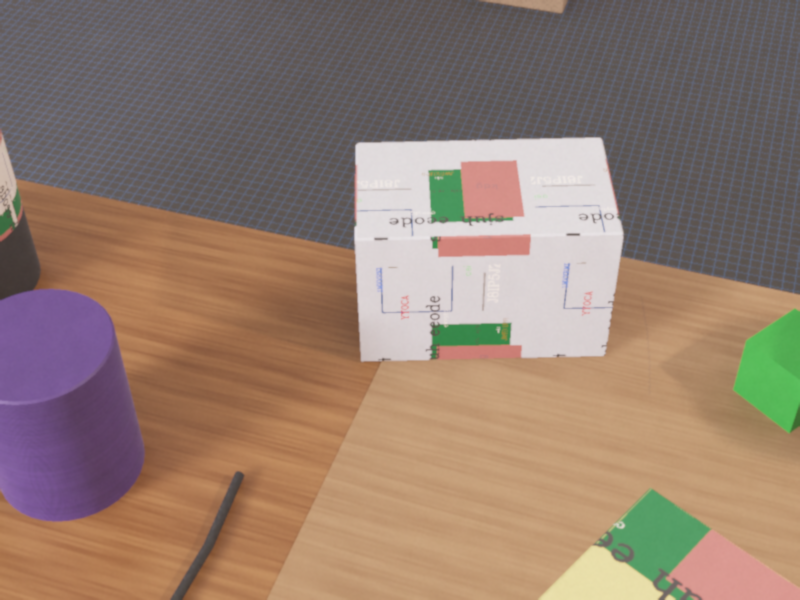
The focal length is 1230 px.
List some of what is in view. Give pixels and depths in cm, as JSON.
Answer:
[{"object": "cylinder", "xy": [64, 407], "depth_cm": 45.7}]

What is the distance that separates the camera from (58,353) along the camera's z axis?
466mm

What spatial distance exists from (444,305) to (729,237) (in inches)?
55.37

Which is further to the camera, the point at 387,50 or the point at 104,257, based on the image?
the point at 387,50

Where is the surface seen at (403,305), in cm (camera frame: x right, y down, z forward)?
(0.2, 0.2, 53.6)

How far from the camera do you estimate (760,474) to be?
0.513m

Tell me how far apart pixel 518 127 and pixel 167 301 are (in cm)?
152.8

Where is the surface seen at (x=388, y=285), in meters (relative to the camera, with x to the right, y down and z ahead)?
(-0.005, -0.006, 0.527)

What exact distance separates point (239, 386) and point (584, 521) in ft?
0.542

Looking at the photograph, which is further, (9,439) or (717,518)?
(717,518)

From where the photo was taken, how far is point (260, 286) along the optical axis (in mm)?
599

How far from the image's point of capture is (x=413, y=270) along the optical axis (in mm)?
521

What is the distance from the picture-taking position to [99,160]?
6.595ft

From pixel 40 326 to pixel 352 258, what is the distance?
0.181m

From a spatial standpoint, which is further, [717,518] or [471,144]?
[471,144]

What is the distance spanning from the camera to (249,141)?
80.38 inches

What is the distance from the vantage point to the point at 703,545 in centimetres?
31.0

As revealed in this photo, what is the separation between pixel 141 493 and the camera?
20.11 inches
